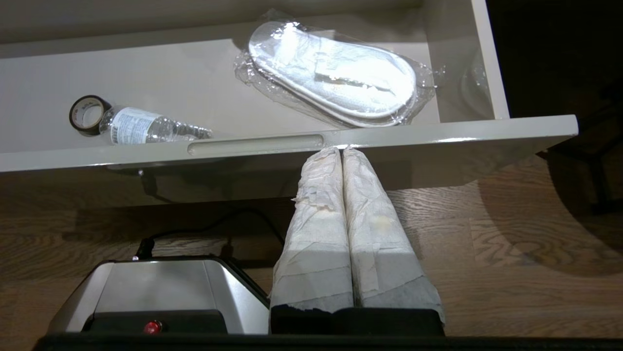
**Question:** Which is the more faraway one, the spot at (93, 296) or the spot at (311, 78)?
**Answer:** the spot at (93, 296)

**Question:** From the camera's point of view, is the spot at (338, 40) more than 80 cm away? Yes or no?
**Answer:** no

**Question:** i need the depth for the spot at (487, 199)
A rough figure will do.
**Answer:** 84 cm

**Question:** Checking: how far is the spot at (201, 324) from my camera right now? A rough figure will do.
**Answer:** 57 cm

